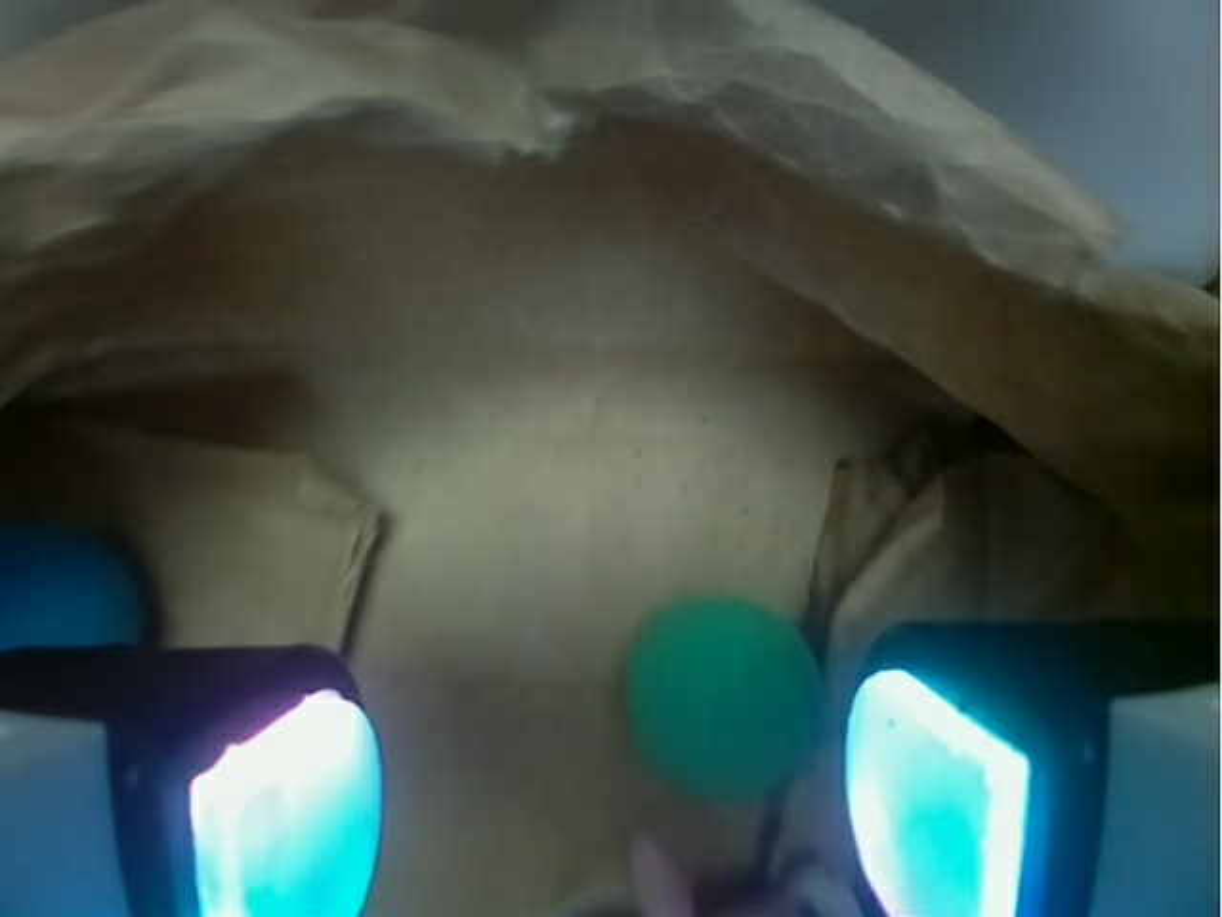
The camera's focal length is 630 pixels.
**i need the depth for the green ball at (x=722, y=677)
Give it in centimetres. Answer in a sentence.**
From where the picture was taken, the green ball at (x=722, y=677) is about 12.4 centimetres away.

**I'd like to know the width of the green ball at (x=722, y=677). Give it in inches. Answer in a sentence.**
Measured across, the green ball at (x=722, y=677) comes to 1.5 inches.

